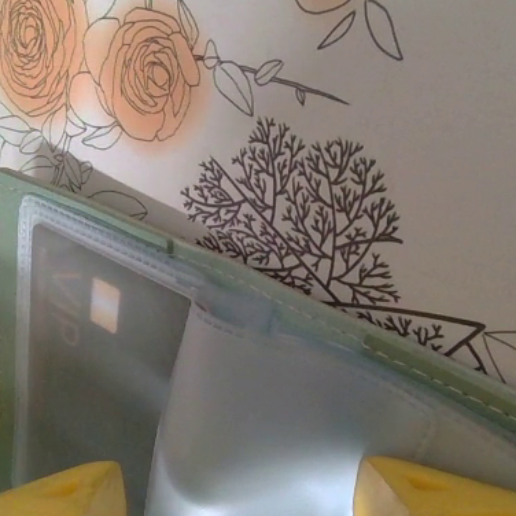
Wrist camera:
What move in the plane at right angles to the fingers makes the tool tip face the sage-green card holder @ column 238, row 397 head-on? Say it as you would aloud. left: zero centimetres; up: one centimetre
